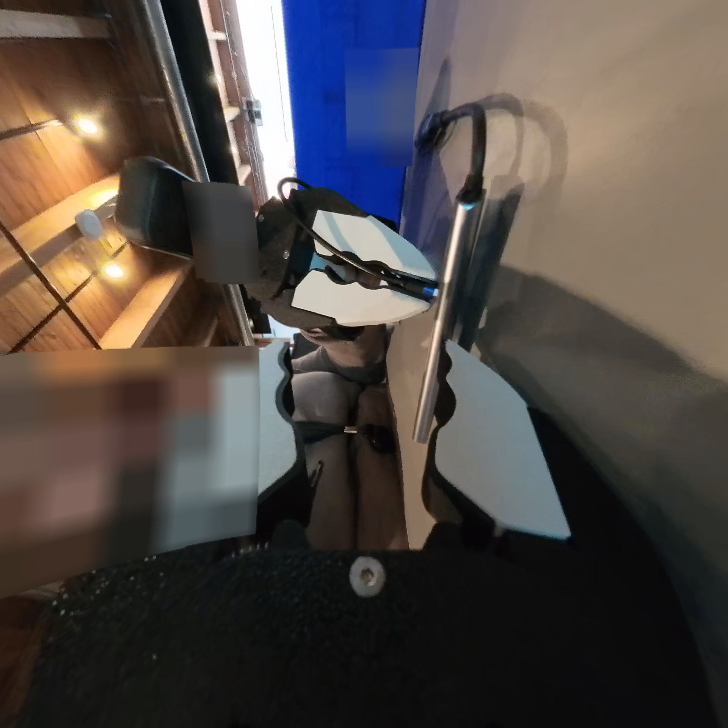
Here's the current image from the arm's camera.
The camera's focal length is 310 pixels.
**Question:** Is the spot at pixel column 560, row 10 more than 0.2 m from where the picture was taken?
**Answer:** no

**Question:** Check whether the distance from the camera to the spot at pixel column 66, row 98 is below 2 m.
**Answer:** no

**Question:** Between the spot at pixel column 364, row 706 and the spot at pixel column 355, row 308, which is nearer the lens?
**Answer:** the spot at pixel column 364, row 706

**Question:** Is the spot at pixel column 356, row 378 farther from the camera than the spot at pixel column 399, row 226?
**Answer:** yes

**Question:** How far is the spot at pixel column 130, row 36 from me, looking through this camera?
**Answer:** about 3.408 m

**Question:** In three-dimensional space, how far apart are the spot at pixel column 130, row 36 and the spot at pixel column 66, row 98?
**Answer:** about 1.162 m

